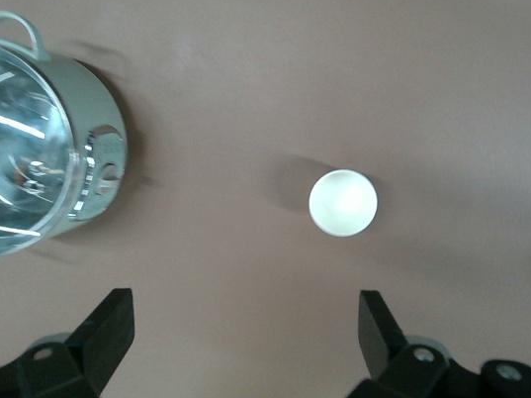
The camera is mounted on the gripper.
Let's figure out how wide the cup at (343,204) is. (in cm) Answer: 7.9 cm
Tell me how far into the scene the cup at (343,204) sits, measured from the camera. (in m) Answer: 0.459 m
